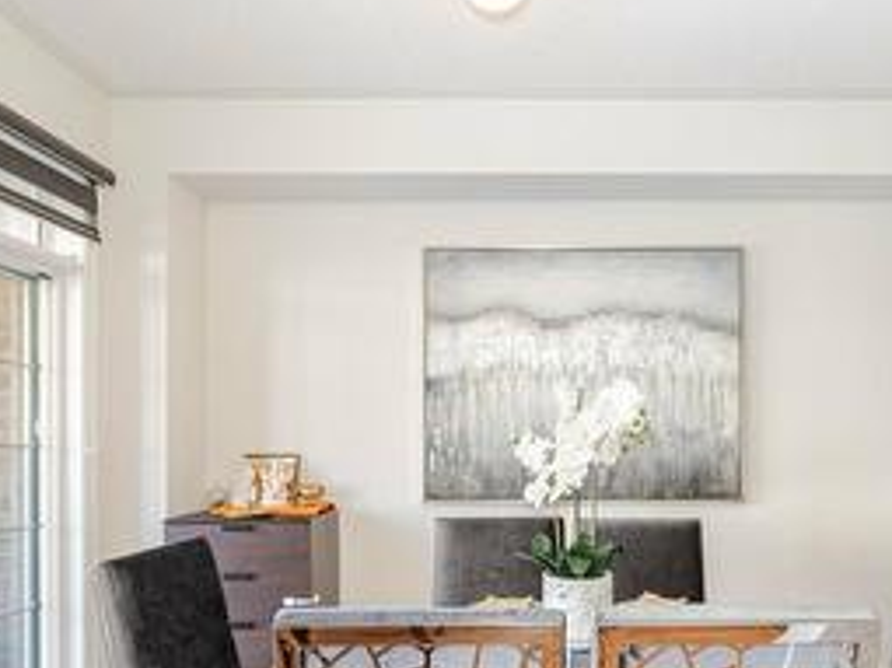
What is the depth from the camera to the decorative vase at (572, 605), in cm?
219.9
